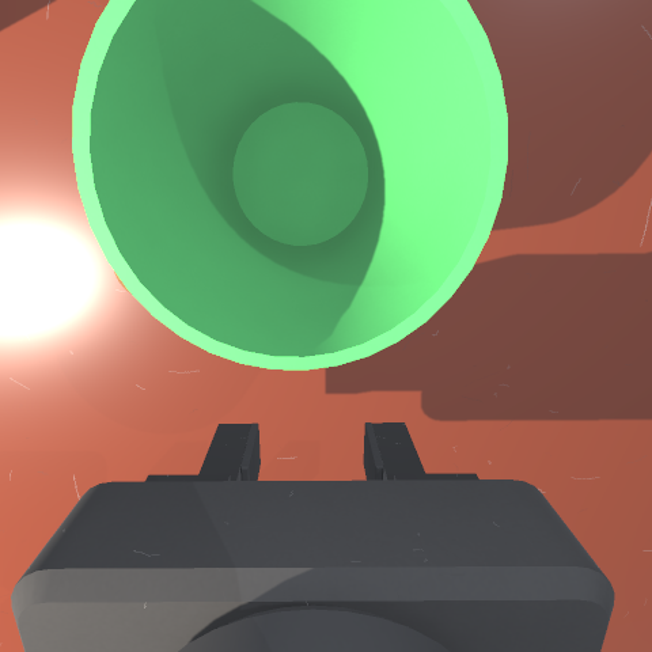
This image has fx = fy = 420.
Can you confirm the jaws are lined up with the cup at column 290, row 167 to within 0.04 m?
No
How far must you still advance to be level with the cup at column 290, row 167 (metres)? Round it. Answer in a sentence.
The approach-axis offset between the TCP and the cup at column 290, row 167 is 0.03 m.
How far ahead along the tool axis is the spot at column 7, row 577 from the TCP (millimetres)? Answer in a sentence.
The axial distance from the jaws to the spot at column 7, row 577 is 43 mm.
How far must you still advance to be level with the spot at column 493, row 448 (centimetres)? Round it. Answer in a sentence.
Looking down the gripper's axis, the fingertips are behind the spot at column 493, row 448 by 4 cm.
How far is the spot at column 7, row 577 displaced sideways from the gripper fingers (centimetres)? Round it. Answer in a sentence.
With respect to the gripper tips, the lateral displacement of the spot at column 7, row 577 is 16 cm to the left.
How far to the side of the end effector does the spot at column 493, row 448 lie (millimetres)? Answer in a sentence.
The side-to-side move that centers the gripper on the spot at column 493, row 448 is 82 mm to the right.
